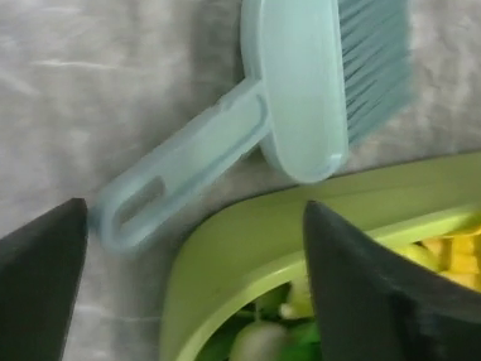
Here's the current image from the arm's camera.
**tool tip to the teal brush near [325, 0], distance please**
124 millimeters from the fingertips.

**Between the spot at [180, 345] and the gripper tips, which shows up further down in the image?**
The spot at [180, 345] is further down in the image.

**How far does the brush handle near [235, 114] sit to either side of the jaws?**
About 15 millimeters right.

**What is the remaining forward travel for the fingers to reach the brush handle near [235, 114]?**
Still 62 millimeters.

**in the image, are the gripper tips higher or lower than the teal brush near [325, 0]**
In the image, the gripper tips appear lower than the teal brush near [325, 0].

